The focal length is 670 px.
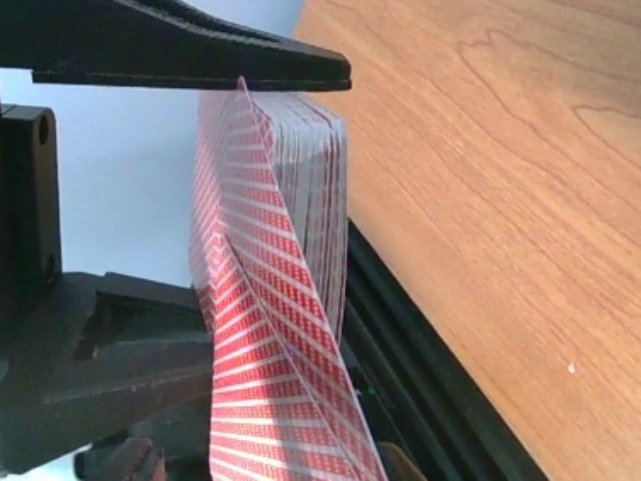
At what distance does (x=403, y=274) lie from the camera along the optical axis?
35.7 centimetres

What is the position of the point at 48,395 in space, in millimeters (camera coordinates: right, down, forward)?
(-59, 34, 140)

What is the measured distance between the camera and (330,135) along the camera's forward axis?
105 millimetres

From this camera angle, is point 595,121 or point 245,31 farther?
point 595,121

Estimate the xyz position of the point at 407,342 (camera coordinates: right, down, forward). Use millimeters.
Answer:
(45, 53, 355)

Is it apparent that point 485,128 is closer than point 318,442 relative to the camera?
No

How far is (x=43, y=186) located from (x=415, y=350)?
22.9 centimetres

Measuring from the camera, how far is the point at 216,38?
124mm

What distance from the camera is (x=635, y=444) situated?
23.7cm

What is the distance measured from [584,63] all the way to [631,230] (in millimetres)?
71

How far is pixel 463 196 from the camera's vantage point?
1.066 feet

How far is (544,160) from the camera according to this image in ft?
0.933

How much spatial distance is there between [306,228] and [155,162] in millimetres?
509

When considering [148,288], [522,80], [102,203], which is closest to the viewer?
[148,288]

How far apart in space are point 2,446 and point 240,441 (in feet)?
0.196

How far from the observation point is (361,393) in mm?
367

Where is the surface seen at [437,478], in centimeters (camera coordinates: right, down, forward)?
(5.5, 11.4, 32.3)

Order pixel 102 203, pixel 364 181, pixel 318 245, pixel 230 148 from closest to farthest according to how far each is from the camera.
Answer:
pixel 318 245, pixel 230 148, pixel 364 181, pixel 102 203

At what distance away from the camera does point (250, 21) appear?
54.0 cm

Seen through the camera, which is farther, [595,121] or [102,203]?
[102,203]

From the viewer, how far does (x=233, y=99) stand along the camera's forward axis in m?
0.132

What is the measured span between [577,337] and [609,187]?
5.7cm

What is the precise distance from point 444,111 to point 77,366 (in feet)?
0.803
